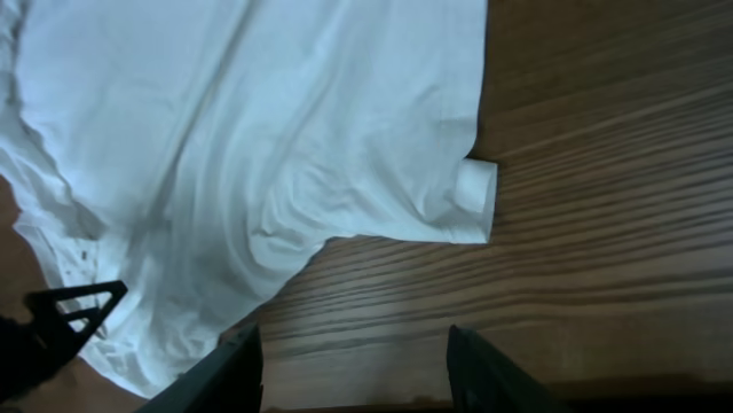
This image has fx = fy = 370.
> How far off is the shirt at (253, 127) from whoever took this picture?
Approximately 32.7cm.
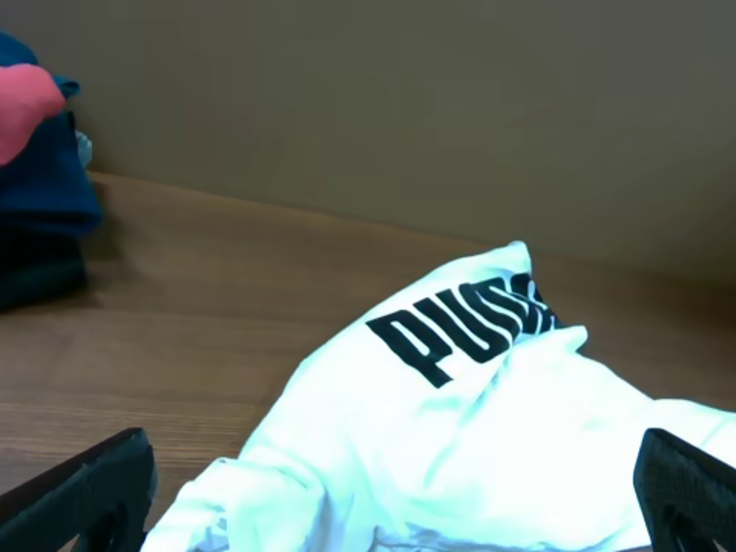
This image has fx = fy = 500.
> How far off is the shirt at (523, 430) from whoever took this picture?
Approximately 36.4cm.
